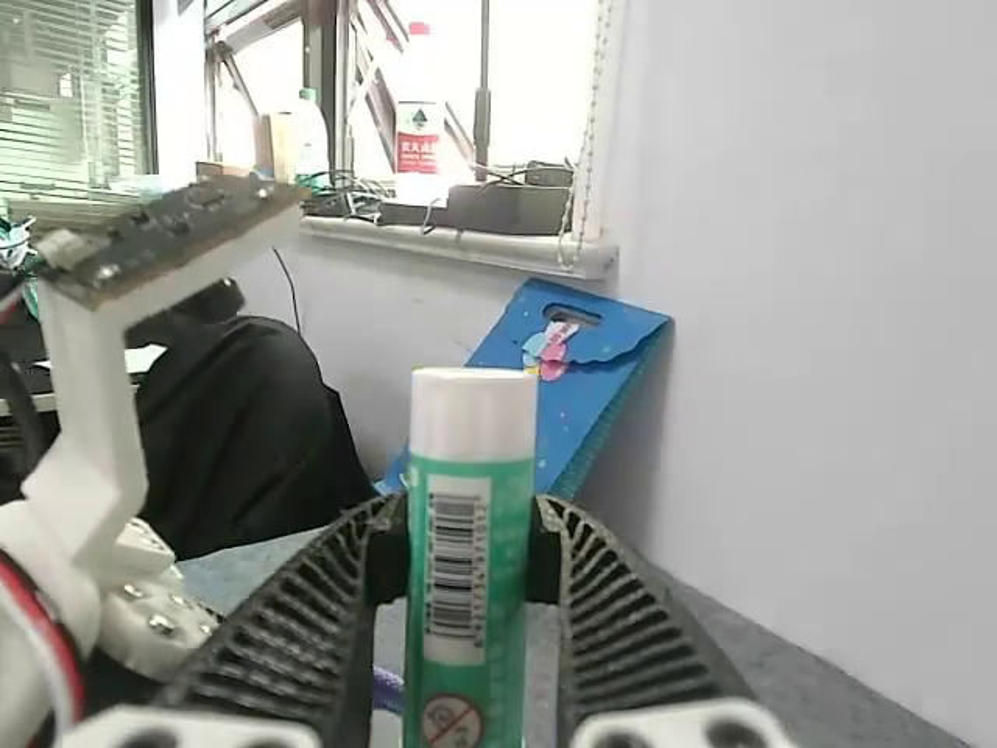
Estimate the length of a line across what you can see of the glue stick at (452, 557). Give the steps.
True span ≈ 2.0 cm
Opposite edges: (410, 556), (526, 560)
Apparent span = √((526 − 410)² + (560 − 556)²) = 116 px
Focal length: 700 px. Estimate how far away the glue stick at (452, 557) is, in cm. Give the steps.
Distance = focal length × true span / apparent span = 700 × 2.0 / 116 = 12.1 cm
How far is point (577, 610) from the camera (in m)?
0.098
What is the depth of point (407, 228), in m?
0.910
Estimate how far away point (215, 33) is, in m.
2.465
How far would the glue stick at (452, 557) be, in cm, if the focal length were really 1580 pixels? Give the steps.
Distance = focal length × true span / apparent span = 1580 × 2.0 / 116 = 27.2 cm
